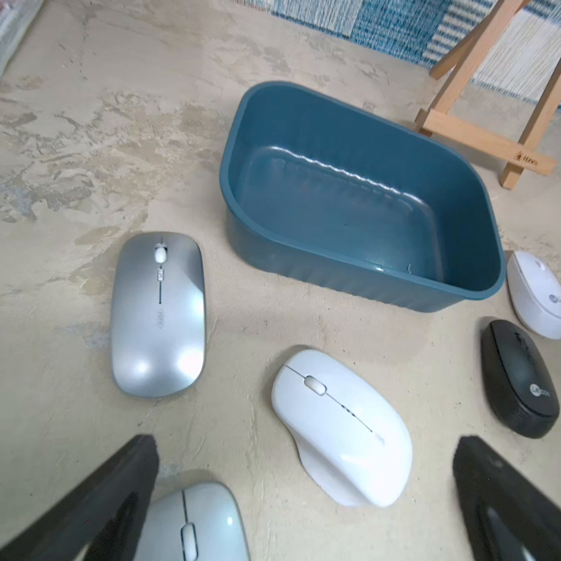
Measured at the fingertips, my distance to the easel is 40.4 centimetres.
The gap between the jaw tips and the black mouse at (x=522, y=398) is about 24.3 centimetres.
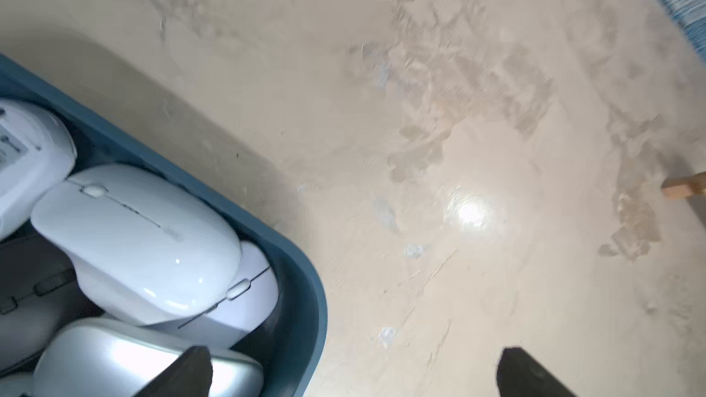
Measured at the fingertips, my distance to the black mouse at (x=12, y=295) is 18.0 centimetres.
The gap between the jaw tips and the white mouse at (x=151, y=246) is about 12.2 centimetres.
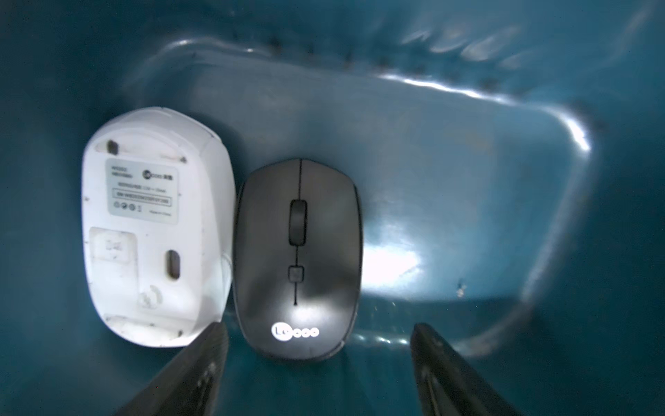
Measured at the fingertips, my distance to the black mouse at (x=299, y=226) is 4.3 centimetres.
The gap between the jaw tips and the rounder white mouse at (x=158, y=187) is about 8.0 centimetres.
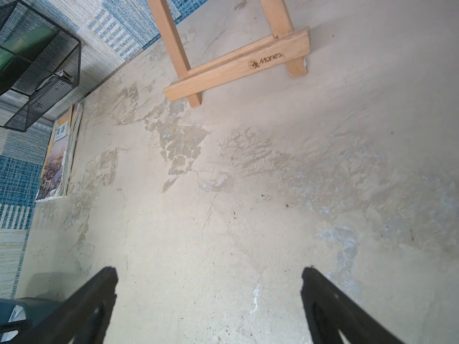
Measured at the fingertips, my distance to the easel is 21.0 centimetres.
